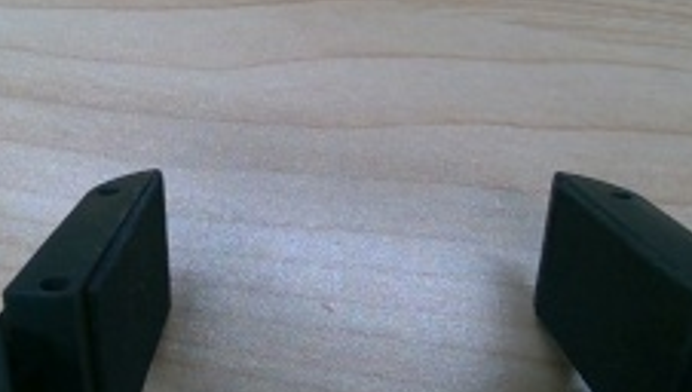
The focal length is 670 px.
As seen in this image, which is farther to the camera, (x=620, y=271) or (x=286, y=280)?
(x=286, y=280)

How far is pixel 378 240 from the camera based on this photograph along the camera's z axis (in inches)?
4.62

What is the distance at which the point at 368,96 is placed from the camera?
13.1 centimetres

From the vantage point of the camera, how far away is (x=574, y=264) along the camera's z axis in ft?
0.289

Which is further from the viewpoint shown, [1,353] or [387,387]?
[387,387]

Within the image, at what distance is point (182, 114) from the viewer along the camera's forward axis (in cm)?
12.6

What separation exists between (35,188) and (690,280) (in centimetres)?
10.3

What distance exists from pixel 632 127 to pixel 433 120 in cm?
3.9

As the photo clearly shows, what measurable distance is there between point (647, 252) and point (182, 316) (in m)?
0.070

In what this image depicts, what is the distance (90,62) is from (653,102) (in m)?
0.112

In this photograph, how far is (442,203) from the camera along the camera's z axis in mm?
122

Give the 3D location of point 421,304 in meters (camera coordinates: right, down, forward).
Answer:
(0.012, 0.018, 0.112)

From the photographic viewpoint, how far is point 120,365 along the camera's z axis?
7.2cm

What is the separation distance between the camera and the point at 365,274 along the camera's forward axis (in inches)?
4.49

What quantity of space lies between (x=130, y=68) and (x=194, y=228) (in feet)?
0.125

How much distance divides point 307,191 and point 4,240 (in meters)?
0.054

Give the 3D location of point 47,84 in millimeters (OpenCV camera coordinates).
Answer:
(-59, -22, 127)

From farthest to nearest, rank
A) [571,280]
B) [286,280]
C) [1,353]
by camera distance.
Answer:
[286,280]
[571,280]
[1,353]

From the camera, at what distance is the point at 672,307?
7.1cm

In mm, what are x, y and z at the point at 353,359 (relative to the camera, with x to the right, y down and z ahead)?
(1, 26, 107)

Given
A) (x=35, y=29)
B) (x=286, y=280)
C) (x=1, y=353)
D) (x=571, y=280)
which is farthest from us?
(x=35, y=29)

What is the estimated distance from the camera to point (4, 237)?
111 mm

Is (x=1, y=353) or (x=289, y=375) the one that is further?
(x=289, y=375)
